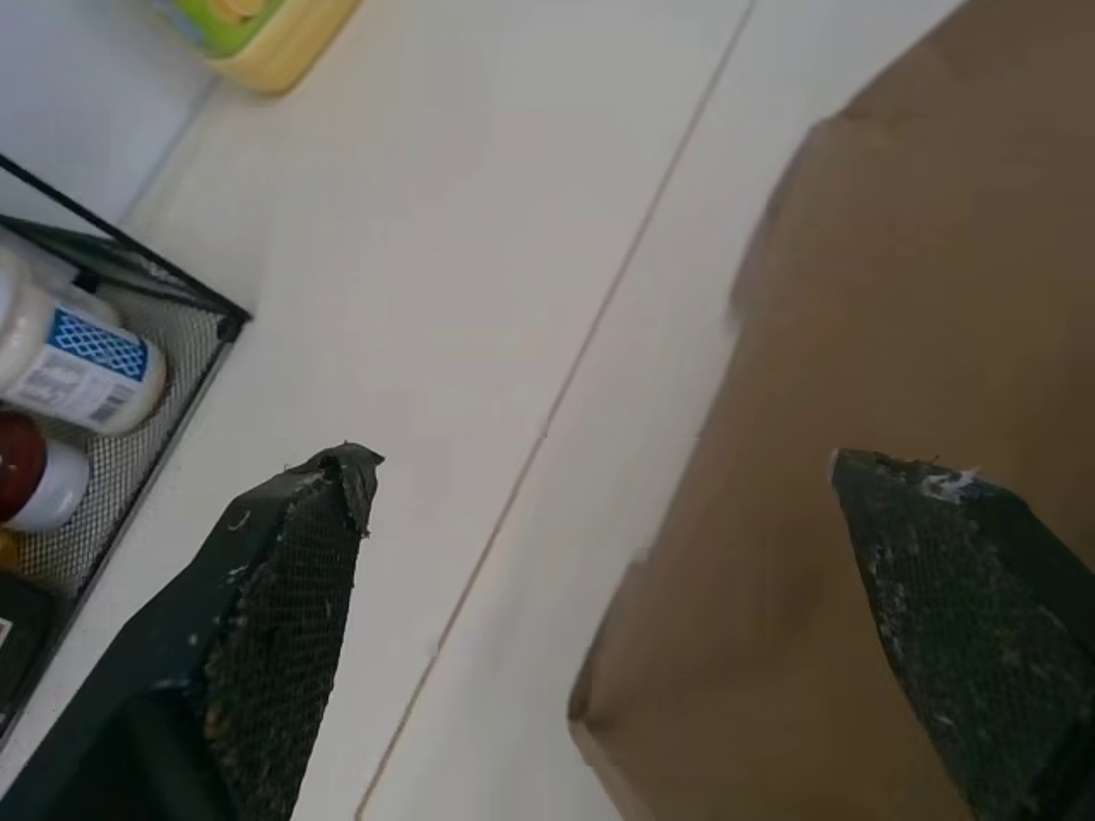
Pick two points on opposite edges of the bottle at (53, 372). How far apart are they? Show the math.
Real size ≈ 5.6 cm
Edges: (31, 410), (89, 314)
Apparent size = √((89 − 31)² + (410 − 314)²) = 112 px
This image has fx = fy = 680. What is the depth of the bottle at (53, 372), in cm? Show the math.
Depth = focal length × real size ÷ apparent size = 680 × 5.6 ÷ 112 = 34.0 cm
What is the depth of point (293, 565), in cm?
7.3
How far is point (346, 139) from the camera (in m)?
0.41
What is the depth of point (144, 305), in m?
0.42
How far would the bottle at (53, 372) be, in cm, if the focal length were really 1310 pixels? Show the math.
Depth = focal length × real size ÷ apparent size = 1310 × 5.6 ÷ 112 = 65.5 cm
